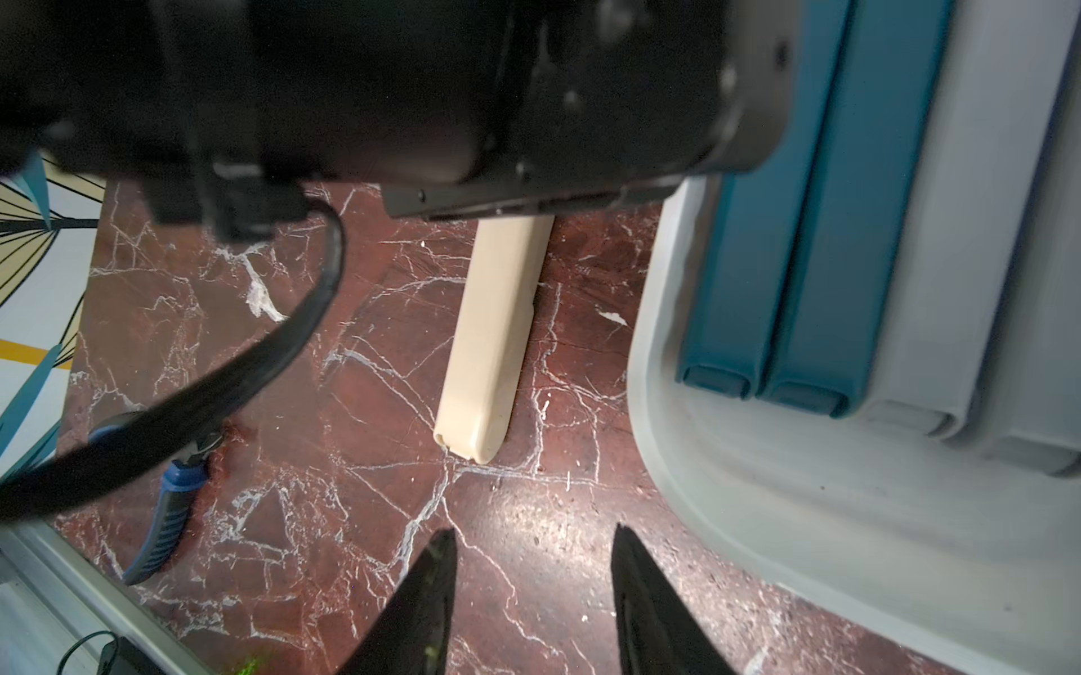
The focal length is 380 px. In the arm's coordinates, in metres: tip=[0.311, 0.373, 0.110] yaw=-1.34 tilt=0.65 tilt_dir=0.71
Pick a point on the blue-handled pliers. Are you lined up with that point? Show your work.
Blue-handled pliers: at (186, 474)
Spot straight below the gripper: (598, 465)
Error right in the image ≈ -0.286 m
Error up in the image ≈ -0.027 m
Image right, in the arm's axes = (cos(yaw), sin(yaw)) = (cos(-1.34), sin(-1.34)) = (0.229, -0.973)
Image up, in the arm's axes = (-sin(yaw), cos(yaw)) = (0.973, 0.229)
Move = error right × image right + error up × image up = -0.286 × (0.229, -0.973) + (-0.027) × (0.973, 0.229) = (-0.092, 0.272) m
New position = tip + move = (0.311, 0.373) + (-0.092, 0.272) = (0.219, 0.645) m
Distance to move = √((-0.092)² + 0.272²) = 0.287 m
Lined up (within 0.02 m)? 0.287 ≥ 0.02, so no
